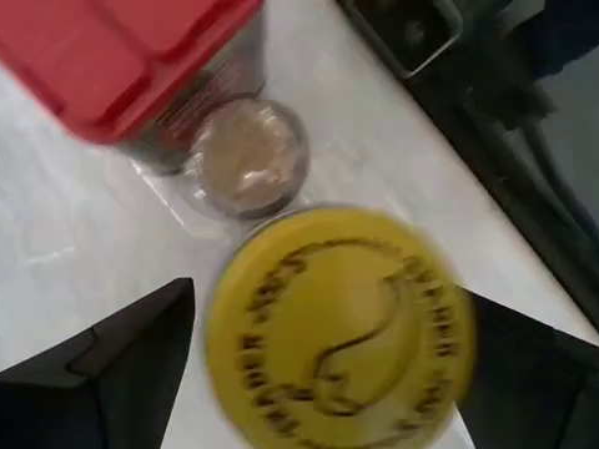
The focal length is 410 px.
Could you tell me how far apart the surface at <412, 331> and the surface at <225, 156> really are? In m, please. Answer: 0.07
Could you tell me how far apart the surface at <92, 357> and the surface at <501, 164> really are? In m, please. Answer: 0.19
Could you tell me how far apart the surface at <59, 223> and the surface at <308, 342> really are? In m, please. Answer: 0.15
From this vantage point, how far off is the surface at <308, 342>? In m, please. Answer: 0.07
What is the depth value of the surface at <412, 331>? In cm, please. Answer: 7
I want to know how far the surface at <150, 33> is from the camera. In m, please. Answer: 0.10
